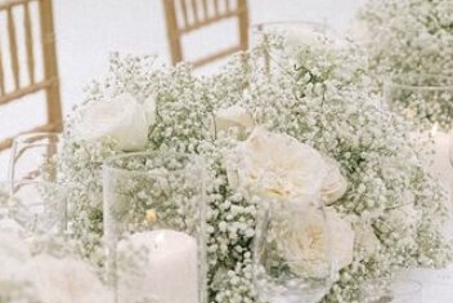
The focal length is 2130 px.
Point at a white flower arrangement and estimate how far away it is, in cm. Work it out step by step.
Location: (276, 164)
Opposite edges: (90, 90), (445, 257)
Span in pixels = √((445 − 90)² + (257 − 90)²) = 392 px
True span ≈ 41.1 cm
Depth = focal length × true span / span in pixels = 2130 × 41.1 / 392 = 223.3 cm
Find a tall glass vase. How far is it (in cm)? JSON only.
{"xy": [162, 263], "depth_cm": 196.9}
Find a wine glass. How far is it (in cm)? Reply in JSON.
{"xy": [292, 286], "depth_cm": 204.5}
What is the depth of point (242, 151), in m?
2.133
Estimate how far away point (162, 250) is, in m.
1.985
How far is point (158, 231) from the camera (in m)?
2.011
